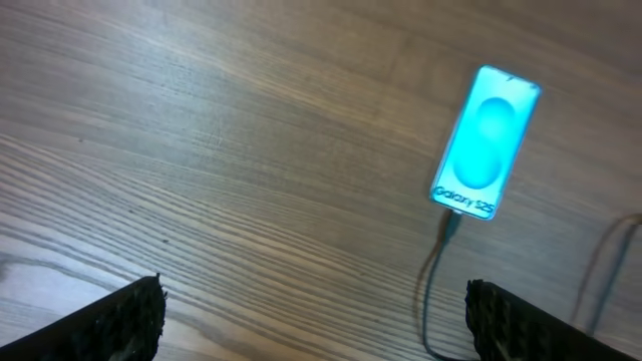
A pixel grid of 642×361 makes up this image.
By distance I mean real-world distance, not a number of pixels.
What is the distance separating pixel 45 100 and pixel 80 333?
0.336 meters

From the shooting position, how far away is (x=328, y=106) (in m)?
0.322

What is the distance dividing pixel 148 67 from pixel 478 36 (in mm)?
328

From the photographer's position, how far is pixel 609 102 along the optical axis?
1.125ft

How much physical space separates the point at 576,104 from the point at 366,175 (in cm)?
23.7

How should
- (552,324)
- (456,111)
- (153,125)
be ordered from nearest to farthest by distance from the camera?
1. (552,324)
2. (153,125)
3. (456,111)

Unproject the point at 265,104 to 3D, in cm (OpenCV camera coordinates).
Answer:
(-5.5, -7.5, 31.8)

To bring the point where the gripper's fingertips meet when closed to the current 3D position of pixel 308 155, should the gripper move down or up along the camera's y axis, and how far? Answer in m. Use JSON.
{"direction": "up", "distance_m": 0.059}

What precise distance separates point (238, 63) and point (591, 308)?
46.1 cm

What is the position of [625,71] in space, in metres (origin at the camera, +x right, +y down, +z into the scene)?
(0.322, -0.116, 0.342)

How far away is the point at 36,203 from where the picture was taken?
1.014 ft

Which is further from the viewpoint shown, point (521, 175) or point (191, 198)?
point (521, 175)

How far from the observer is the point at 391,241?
1.104ft

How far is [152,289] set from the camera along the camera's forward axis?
90mm

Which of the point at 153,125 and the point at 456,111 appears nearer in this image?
the point at 153,125

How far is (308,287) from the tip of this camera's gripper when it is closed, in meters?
0.251

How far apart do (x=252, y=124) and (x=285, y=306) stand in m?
0.187

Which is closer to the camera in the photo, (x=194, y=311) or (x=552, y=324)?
(x=552, y=324)

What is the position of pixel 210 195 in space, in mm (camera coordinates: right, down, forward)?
(-110, 13, 320)

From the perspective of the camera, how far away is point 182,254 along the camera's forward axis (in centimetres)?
32.3

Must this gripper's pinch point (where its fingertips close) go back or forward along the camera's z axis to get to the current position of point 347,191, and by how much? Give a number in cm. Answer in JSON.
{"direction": "forward", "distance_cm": 23.4}

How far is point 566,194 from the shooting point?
347 mm

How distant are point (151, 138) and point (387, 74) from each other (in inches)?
9.41

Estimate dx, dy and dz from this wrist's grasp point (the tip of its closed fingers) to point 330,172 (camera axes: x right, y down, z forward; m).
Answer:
(0.010, -0.042, 0.232)

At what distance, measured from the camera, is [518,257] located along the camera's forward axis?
0.348 metres

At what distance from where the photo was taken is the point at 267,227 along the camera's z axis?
1.071ft

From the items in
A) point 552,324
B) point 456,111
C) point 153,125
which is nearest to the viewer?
point 552,324
